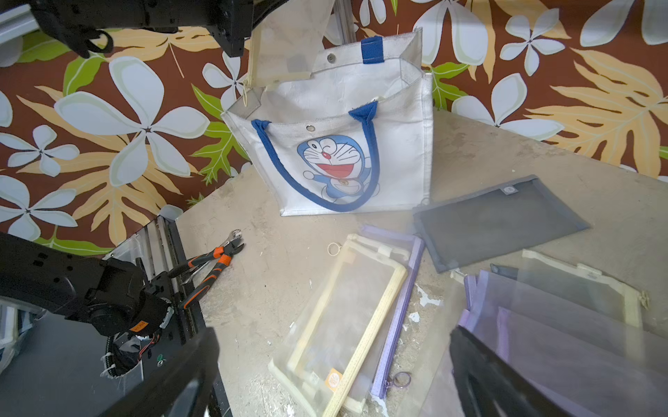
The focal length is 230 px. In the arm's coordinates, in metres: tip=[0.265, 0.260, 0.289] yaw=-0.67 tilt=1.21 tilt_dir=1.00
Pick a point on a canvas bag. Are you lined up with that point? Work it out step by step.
Canvas bag: at (397, 119)
Spot straight below the gripper: (387, 404)
Offset right in the image ≈ 0.068 m
Offset up in the image ≈ 0.267 m
Image right, in the arm's axes = (cos(yaw), sin(yaw)) = (cos(-0.67), sin(-0.67)) = (0.784, -0.621)
Image up, in the arm's axes = (-sin(yaw), cos(yaw)) = (0.621, 0.784)
Move = offset right × image right + offset up × image up = 0.068 × (0.784, -0.621) + 0.267 × (0.621, 0.784) = (0.219, 0.167) m
Goal = tip + move = (0.265, 0.260) + (0.219, 0.167) = (0.484, 0.427) m
Distance to move = √(0.219² + 0.167²) = 0.275 m
Lined up (within 0.02 m)? 0.275 ≥ 0.02, so no
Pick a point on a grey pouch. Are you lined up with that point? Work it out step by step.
Grey pouch: at (498, 220)
Spot straight below the gripper: (387, 404)
Offset right in the image ≈ 0.217 m
Offset up in the image ≈ 0.223 m
Image right, in the arm's axes = (cos(yaw), sin(yaw)) = (cos(-0.67), sin(-0.67)) = (0.784, -0.621)
Image up, in the arm's axes = (-sin(yaw), cos(yaw)) = (0.621, 0.784)
Move = offset right × image right + offset up × image up = 0.217 × (0.784, -0.621) + 0.223 × (0.621, 0.784) = (0.309, 0.040) m
Goal = tip + move = (0.265, 0.260) + (0.309, 0.040) = (0.574, 0.300) m
Distance to move = √(0.309² + 0.040²) = 0.312 m
Lined up (within 0.02 m)? 0.312 ≥ 0.02, so no
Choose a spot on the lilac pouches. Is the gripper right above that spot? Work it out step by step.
Lilac pouches: at (560, 336)
Spot straight below the gripper: (387, 404)
Offset right in the image ≈ 0.196 m
Offset up in the image ≈ 0.048 m
Image right, in the arm's axes = (cos(yaw), sin(yaw)) = (cos(-0.67), sin(-0.67)) = (0.784, -0.621)
Image up, in the arm's axes = (-sin(yaw), cos(yaw)) = (0.621, 0.784)
Move = offset right × image right + offset up × image up = 0.196 × (0.784, -0.621) + 0.048 × (0.621, 0.784) = (0.183, -0.084) m
Goal = tip + move = (0.265, 0.260) + (0.183, -0.084) = (0.448, 0.176) m
Distance to move = √(0.183² + (-0.084)²) = 0.201 m
Lined up (within 0.02 m)? 0.201 ≥ 0.02, so no
